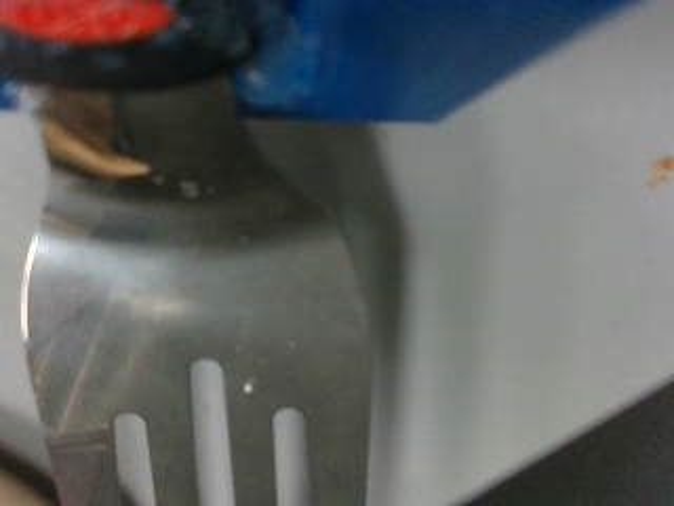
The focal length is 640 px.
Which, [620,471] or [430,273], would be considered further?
[620,471]

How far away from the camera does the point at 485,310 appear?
4.27 inches

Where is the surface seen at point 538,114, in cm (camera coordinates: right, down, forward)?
(2.7, -1.9, 9.3)

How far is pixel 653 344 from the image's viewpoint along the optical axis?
0.376 ft

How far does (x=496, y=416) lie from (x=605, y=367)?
0.021 metres

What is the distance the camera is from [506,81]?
90mm

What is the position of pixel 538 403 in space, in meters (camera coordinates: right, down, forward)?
(0.035, 0.028, 0.119)

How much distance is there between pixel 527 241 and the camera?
0.103 meters

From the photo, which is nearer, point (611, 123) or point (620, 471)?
point (611, 123)

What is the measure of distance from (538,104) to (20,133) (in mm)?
72

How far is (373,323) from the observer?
10.7 centimetres

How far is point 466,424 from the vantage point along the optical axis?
12.0 cm

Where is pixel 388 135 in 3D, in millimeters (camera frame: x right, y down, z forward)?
(6, -16, 93)

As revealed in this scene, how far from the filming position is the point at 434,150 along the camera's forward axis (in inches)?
3.72

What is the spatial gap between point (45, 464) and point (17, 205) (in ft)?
0.168

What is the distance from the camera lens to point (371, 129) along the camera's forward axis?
0.303 feet

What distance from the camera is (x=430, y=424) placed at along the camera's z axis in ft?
0.392

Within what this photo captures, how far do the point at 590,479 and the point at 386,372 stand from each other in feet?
0.167

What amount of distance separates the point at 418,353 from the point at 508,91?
46 millimetres

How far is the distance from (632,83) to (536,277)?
1.29 inches

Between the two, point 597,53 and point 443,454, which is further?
point 443,454
